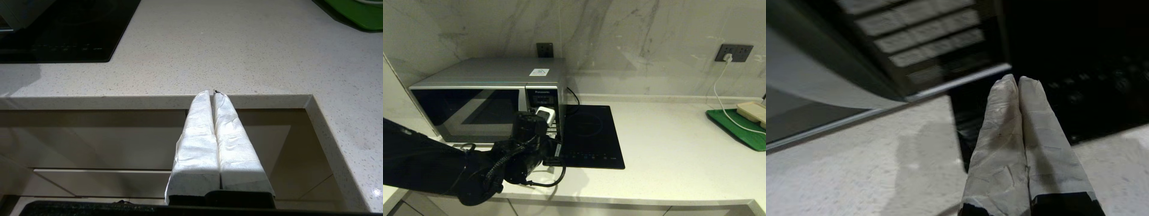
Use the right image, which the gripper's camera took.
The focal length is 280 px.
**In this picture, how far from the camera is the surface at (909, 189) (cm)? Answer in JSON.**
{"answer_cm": 27.3}

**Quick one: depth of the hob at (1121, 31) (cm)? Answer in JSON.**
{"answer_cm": 26.4}

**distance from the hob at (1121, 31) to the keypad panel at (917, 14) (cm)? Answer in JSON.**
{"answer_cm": 21.4}

